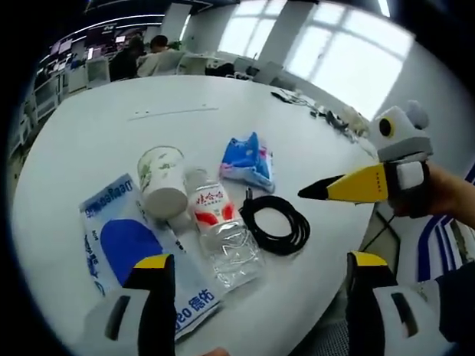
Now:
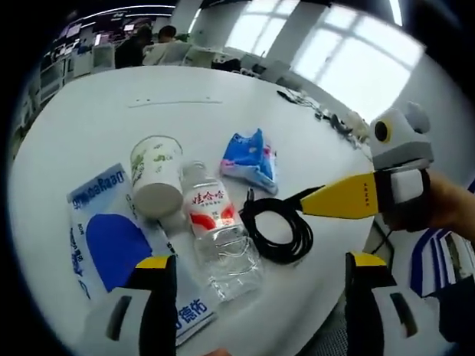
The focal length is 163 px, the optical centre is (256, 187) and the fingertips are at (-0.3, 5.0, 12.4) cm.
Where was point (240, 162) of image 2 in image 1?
[238, 165]
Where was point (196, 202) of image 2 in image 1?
[199, 202]
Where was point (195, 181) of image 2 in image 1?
[198, 184]
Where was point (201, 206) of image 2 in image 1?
[204, 205]
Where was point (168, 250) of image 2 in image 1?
[177, 247]
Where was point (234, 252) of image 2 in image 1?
[235, 243]
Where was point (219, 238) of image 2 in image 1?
[222, 232]
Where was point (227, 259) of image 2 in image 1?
[230, 252]
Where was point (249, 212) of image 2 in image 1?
[248, 209]
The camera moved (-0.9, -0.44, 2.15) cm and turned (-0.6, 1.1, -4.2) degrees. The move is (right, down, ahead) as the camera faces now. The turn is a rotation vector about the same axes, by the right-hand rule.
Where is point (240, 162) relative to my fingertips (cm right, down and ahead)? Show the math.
Match in image 1: (238, 165)
Lens distortion: small
Corrected for the turn = (238, 165) rotated by (0.6, -1.1, 4.2) degrees = (237, 162)
Parallax in x = 237 - 240 = -3 px, too small to triangulate
Estimated depth ≈ 27.1 cm
Right of the camera = (x - centre x) · depth / focal length = (240 - 256) · 27.1 / 163 = -2.7 cm
Down from the camera = (y - centre y) · depth / focal length = (162 - 187) · 27.1 / 163 = -4.2 cm
Offset = (right, down, depth) - fingertips = (-2.7, -4.2, 27.1) - (-0.3, 5.0, 12.4) = (-2.4, -9.2, 14.7) cm
Between the fingers? no
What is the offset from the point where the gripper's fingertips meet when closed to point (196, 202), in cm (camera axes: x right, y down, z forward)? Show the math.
Match in image 1: (199, 202)
Lens distortion: small
Corrected for the turn = (199, 202) rotated by (0.6, -1.1, 4.2) degrees = (195, 196)
Parallax in y = 196 - 202 = -6 px, too small to triangulate
Estimated depth ≈ 15.7 cm
Right of the camera ≈ -6.1 cm
Down from the camera ≈ 1.5 cm
Offset = (right, down, depth) - fingertips = (-6.1, 1.5, 15.7) - (-0.3, 5.0, 12.4) = (-5.8, -3.5, 3.3) cm
Between the fingers? no
